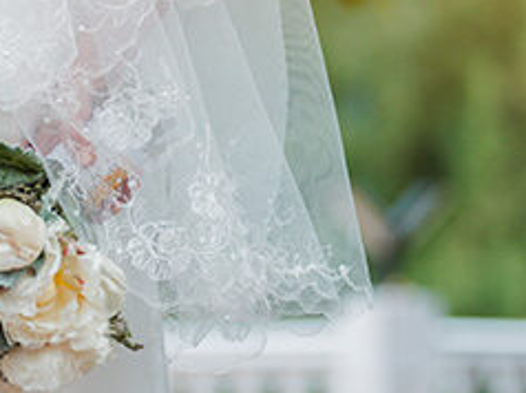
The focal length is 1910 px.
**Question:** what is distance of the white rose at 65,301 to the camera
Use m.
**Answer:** ~1.40 metres

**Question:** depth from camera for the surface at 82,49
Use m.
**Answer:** ~1.46 metres

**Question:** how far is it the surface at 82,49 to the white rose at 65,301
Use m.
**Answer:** ~0.19 metres

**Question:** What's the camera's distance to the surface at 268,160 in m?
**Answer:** ~1.53 metres

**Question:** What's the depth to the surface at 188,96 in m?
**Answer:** ~1.49 metres

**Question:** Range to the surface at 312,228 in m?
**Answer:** ~1.52 metres

